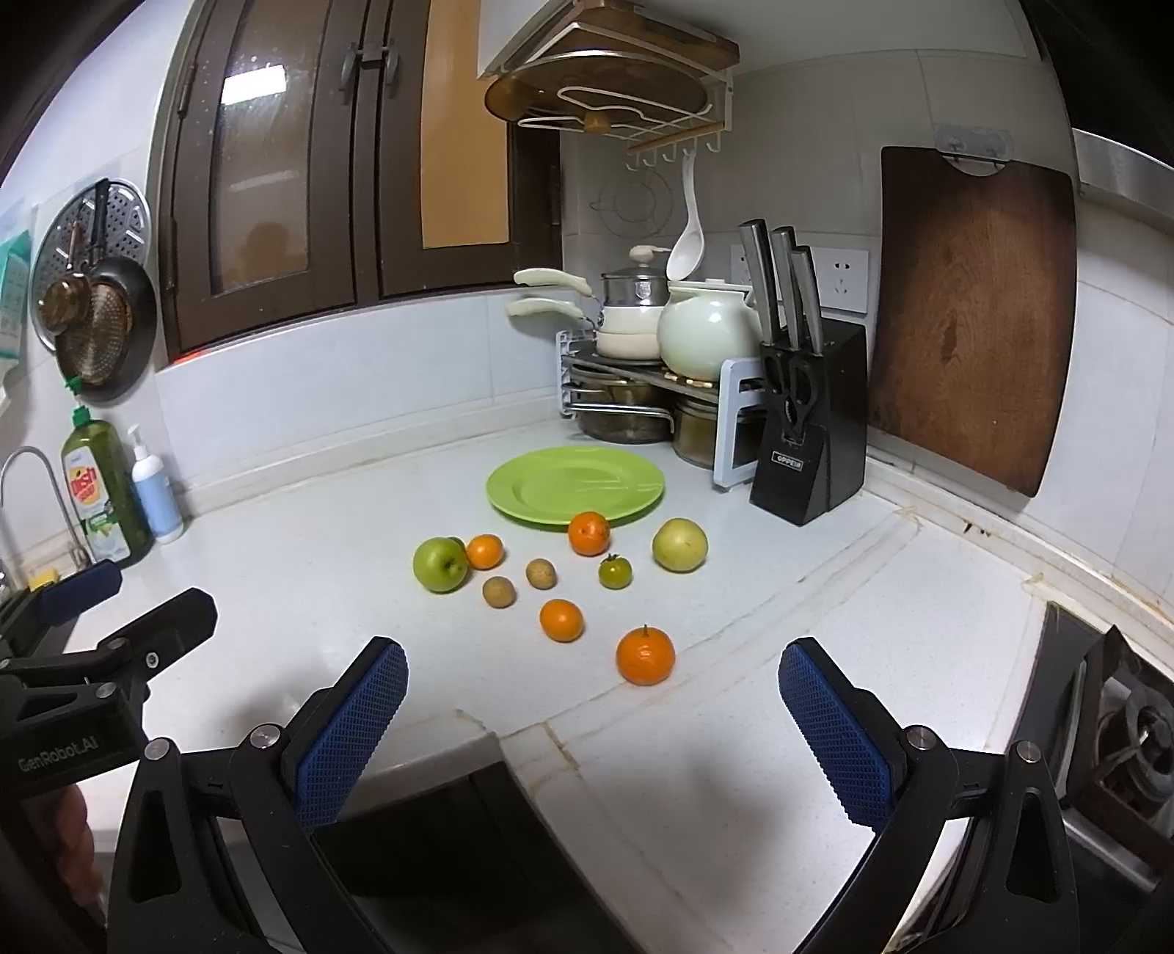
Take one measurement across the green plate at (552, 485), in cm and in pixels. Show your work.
True size ≈ 22.0 cm
Edges: (487, 495), (662, 475)
Size in the image = √((662 − 487)² + (495 − 475)²) = 176 px
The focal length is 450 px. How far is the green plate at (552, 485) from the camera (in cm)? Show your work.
Depth = focal length × true size ÷ size in the image = 450 × 22.0 ÷ 176 = 56.2 cm
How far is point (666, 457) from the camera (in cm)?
67.7
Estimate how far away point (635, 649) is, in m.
0.295
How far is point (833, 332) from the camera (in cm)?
42.3
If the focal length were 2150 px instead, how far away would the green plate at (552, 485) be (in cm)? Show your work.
Depth = focal length × true size ÷ size in the image = 2150 × 22.0 ÷ 176 = 268.8 cm
